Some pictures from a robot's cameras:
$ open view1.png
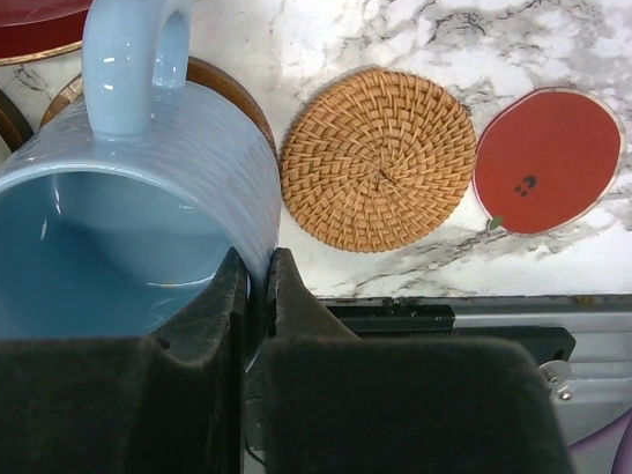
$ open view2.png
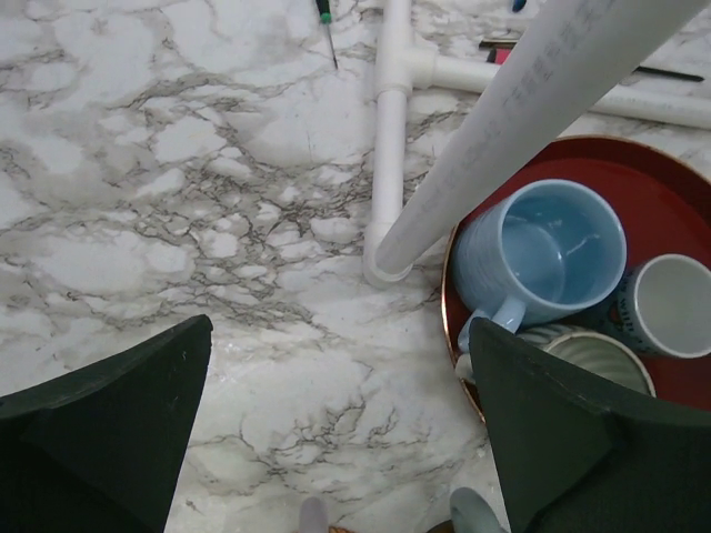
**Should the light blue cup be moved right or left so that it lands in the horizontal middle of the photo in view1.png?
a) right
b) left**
a)

